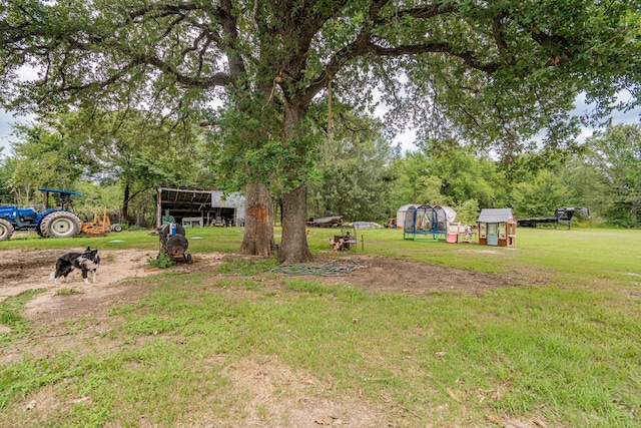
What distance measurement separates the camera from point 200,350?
268 centimetres

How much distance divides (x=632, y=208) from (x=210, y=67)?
156 feet

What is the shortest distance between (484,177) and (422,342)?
131ft

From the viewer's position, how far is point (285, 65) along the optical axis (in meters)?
6.42

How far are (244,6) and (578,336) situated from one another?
865 centimetres

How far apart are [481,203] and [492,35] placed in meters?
34.0

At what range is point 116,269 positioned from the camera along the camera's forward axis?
6.69m

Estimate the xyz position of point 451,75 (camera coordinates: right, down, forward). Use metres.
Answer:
(3.81, -4.03, 8.12)

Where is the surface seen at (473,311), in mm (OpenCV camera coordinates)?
(2109, 1341, 3842)

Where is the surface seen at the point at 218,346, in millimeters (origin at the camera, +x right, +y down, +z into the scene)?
(-1008, 1310, 2758)

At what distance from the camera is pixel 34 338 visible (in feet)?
9.80

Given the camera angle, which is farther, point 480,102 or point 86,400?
point 480,102

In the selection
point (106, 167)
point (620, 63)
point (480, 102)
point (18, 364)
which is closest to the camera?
point (18, 364)

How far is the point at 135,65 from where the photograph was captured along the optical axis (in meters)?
7.75

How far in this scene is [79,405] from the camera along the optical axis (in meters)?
1.92

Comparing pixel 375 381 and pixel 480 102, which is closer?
pixel 375 381

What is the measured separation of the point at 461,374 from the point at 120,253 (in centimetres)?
1024

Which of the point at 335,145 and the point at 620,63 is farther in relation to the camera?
the point at 335,145

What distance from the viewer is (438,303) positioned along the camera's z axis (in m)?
4.18

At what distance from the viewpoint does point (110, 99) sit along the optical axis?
29.3 feet

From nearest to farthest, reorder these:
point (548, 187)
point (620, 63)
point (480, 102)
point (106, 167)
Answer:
point (620, 63) < point (480, 102) < point (106, 167) < point (548, 187)

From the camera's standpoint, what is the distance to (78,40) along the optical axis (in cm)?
680

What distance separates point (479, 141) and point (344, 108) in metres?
4.41
